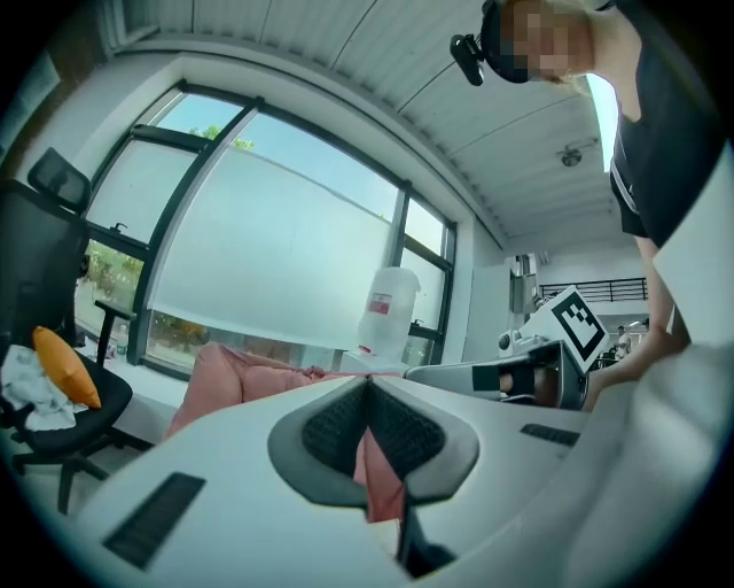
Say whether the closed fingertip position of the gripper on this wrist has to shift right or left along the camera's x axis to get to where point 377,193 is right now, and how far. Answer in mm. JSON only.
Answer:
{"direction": "right", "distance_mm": 104}

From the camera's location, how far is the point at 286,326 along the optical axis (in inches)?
46.00

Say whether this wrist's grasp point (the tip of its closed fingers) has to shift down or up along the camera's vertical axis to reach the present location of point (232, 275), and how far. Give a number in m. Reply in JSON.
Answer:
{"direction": "up", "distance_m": 0.162}

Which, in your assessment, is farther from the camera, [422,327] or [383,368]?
[422,327]

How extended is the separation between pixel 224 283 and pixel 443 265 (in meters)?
2.202

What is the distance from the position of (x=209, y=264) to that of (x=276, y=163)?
37.23 inches

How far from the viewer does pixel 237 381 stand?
36.2cm

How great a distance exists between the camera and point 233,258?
995 millimetres

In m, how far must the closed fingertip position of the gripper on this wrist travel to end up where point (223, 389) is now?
0.438

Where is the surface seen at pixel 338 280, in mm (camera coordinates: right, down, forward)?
(-228, -86, 1400)

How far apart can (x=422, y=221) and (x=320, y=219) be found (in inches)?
51.78

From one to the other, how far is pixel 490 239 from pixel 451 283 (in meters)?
1.194

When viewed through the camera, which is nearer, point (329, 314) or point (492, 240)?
point (329, 314)

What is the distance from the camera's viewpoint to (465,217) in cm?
214.3

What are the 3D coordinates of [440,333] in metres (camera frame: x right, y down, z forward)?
(0.899, 0.515, 1.998)

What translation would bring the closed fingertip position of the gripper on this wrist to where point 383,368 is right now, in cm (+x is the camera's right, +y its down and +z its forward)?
(7.1, 31.1, 67.5)

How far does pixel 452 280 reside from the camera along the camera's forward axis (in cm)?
212.8

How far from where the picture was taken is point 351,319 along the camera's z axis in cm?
144.4

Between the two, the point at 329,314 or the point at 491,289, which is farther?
the point at 491,289

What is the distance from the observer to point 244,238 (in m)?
1.035

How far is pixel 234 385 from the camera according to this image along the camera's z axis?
34.5 cm

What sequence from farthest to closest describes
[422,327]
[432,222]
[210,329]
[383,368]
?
[432,222], [422,327], [210,329], [383,368]

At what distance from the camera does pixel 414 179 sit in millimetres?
1767

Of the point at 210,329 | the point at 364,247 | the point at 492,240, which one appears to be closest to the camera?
the point at 210,329

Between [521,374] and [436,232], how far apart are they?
239.8cm

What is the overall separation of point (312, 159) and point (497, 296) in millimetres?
2273

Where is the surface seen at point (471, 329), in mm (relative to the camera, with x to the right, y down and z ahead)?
(1176, 423, 1763)
